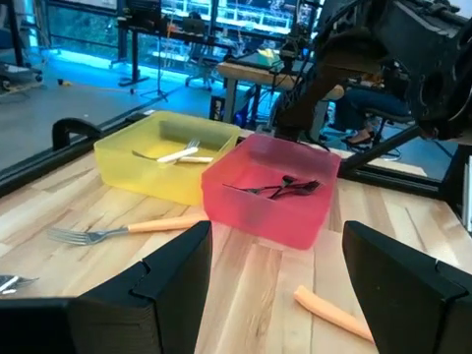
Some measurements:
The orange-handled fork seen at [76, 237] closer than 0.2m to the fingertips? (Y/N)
N

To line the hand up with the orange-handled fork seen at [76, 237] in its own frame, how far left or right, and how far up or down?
0.227m left, 0.147m down

